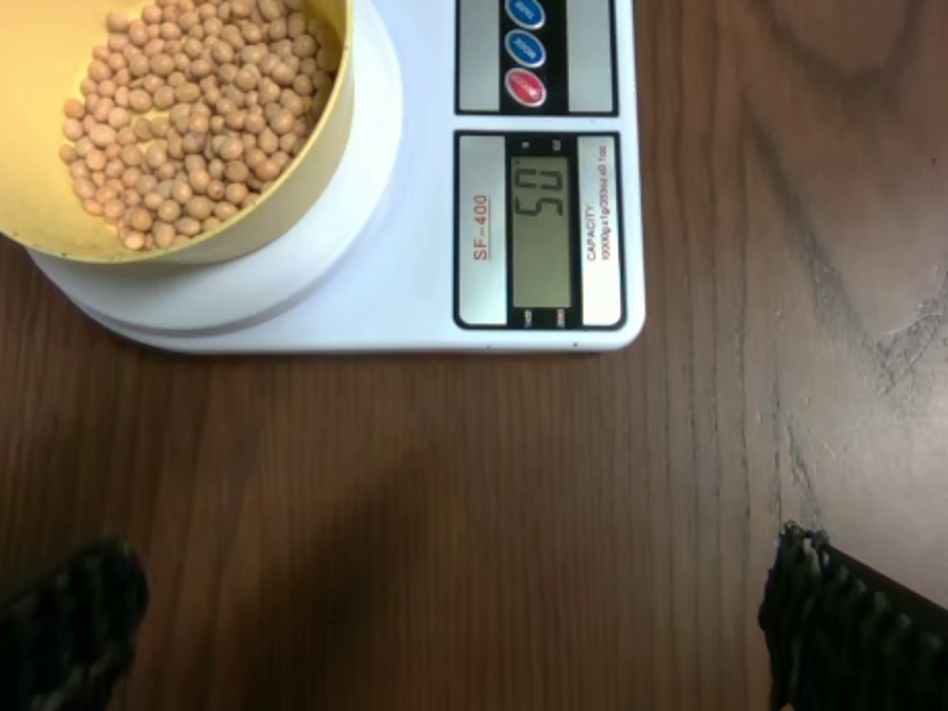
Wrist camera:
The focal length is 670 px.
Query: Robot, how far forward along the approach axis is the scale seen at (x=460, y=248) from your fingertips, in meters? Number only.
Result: 0.136
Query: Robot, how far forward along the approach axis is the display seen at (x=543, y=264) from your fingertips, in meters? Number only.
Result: 0.132
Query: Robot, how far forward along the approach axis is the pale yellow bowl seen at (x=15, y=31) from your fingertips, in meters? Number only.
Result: 0.144
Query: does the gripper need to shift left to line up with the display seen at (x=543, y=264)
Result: nope
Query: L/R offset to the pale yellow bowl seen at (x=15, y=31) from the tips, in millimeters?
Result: left by 130
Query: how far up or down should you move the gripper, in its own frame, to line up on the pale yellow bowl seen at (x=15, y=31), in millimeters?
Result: up by 68
